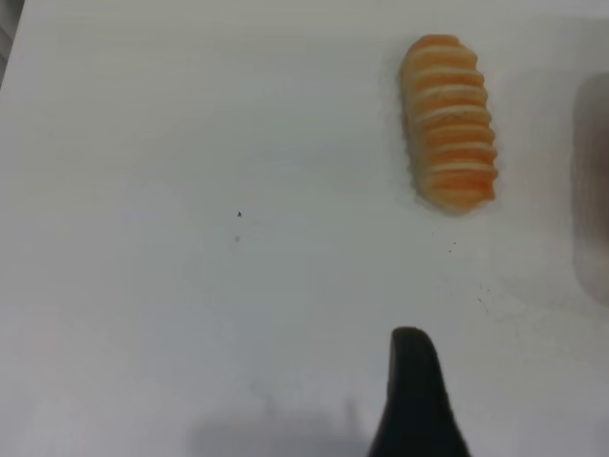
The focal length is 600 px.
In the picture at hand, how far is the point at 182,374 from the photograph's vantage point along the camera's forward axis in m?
0.428

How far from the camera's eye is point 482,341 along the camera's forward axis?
0.435 meters

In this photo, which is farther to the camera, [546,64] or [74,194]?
[546,64]

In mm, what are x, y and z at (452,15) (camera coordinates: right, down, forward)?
(129, -186, 525)

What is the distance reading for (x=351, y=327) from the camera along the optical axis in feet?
1.438

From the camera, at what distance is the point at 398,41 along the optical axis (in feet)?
1.696

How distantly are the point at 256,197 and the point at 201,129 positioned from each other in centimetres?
7.5

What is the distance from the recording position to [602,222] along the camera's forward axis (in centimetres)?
46.5

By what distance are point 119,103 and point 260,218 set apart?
0.154 m

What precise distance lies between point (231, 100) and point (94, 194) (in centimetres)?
13.4

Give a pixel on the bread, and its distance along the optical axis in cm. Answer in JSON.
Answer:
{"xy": [448, 121], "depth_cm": 44.7}

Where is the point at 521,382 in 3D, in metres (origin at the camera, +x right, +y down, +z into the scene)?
(0.154, 0.110, 0.426)

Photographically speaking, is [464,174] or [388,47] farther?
[388,47]

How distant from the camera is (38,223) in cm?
46.6

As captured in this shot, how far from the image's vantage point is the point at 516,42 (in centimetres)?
51.7

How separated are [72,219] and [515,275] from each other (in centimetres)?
34.1

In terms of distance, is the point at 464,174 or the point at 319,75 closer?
the point at 464,174

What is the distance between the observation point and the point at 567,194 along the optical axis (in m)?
0.472
